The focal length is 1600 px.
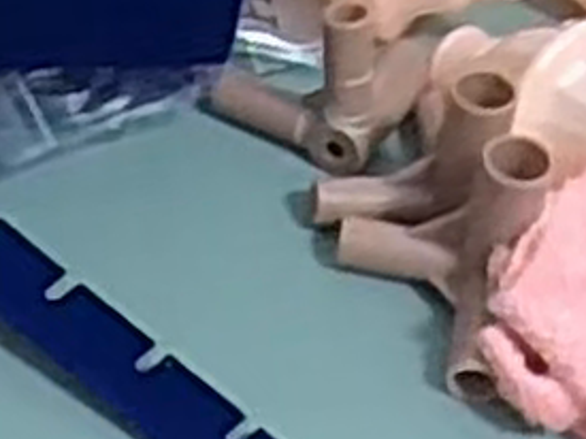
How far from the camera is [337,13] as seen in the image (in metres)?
0.458

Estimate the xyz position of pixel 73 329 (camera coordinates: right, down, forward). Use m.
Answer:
(-0.057, 0.029, 0.414)

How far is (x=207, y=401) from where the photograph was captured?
0.411 metres

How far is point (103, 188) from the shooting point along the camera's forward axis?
49.3 centimetres

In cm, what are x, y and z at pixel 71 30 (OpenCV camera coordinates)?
(-6.7, -5.7, 47.9)

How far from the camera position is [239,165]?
0.497 meters

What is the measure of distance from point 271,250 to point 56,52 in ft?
0.297

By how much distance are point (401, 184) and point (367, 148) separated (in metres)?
0.019

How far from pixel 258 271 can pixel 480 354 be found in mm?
102

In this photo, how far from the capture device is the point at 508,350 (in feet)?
1.358

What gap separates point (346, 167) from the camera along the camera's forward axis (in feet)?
1.570

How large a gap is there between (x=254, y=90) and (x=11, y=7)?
7.7 cm

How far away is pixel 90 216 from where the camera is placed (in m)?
0.492

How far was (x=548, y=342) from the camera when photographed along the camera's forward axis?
41.1 centimetres

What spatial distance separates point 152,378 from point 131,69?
11.5 centimetres

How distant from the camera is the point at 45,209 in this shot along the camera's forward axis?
49.3 cm

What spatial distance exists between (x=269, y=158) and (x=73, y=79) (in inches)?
2.58

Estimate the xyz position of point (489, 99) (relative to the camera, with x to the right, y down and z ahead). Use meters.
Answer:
(0.054, -0.033, 0.445)
